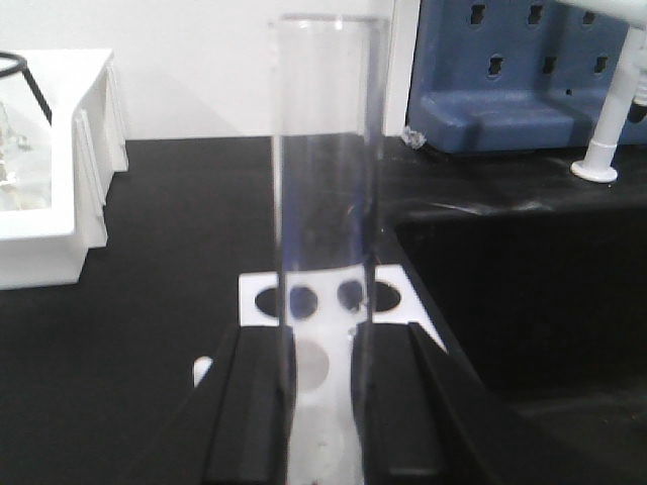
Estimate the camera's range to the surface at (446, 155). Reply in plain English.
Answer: The surface at (446, 155) appears at a camera distance of 56.5 centimeters.
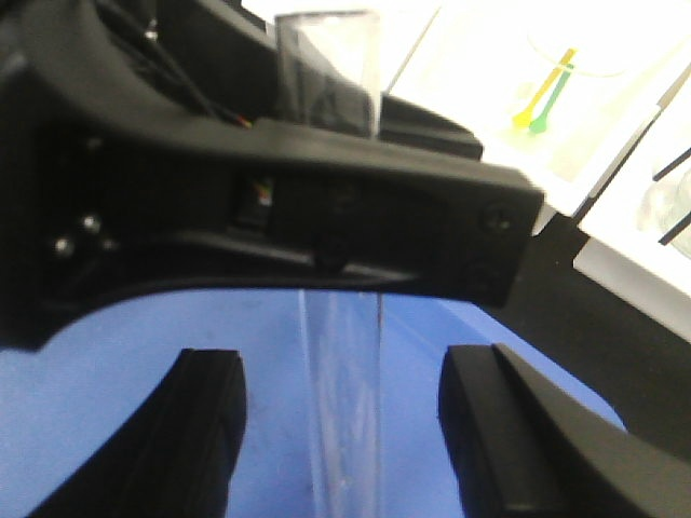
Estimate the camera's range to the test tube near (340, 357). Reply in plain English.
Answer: The test tube near (340, 357) appears at a camera distance of 13.5 centimeters.
